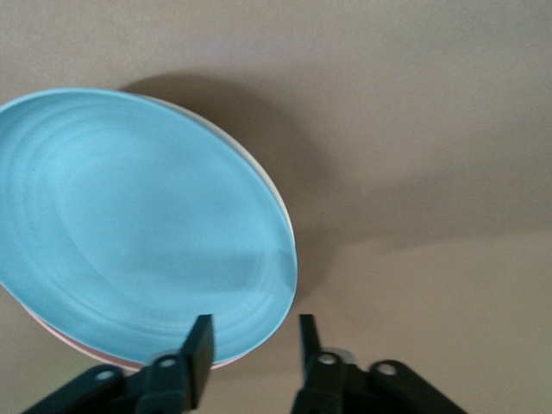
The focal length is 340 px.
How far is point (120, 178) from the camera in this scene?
8.05 inches

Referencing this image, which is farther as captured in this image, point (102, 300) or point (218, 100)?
point (102, 300)

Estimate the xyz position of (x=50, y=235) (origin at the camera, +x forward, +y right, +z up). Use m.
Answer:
(0.219, -0.151, -0.018)

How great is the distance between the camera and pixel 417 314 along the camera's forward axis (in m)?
0.257

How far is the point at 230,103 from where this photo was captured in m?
0.195

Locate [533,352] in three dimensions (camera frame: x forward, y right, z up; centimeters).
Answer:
(26.3, 20.3, -11.4)

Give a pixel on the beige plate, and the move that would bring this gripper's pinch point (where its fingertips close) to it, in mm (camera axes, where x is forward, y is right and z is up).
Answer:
(270, 184), offset (16, 7, 73)

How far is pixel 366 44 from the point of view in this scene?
0.175 metres

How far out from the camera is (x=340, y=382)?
0.338 ft

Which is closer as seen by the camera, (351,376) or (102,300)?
(351,376)

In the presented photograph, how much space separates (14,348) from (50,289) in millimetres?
143

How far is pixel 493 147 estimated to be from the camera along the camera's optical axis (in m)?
0.193

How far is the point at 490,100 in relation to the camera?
0.182 meters

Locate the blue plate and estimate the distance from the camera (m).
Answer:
(147,224), 0.218 m

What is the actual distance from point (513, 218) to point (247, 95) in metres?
0.185

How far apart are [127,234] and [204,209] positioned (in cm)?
6.0

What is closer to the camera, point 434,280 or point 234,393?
point 434,280

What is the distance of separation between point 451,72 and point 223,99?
12.6 cm

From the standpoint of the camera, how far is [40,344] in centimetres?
30.1
